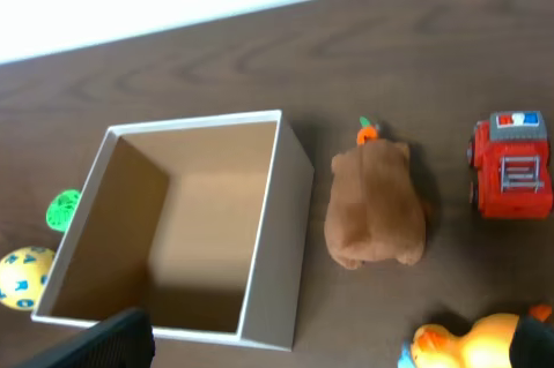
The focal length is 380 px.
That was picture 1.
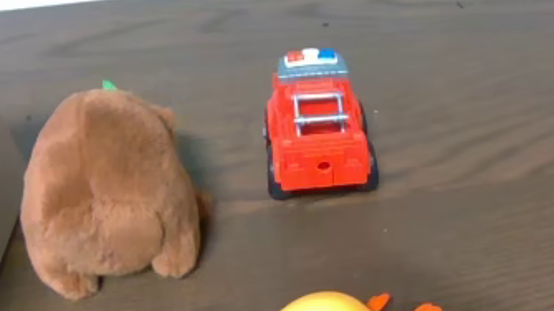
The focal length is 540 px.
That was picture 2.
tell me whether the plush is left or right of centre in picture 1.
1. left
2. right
2
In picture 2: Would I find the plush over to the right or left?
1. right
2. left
2
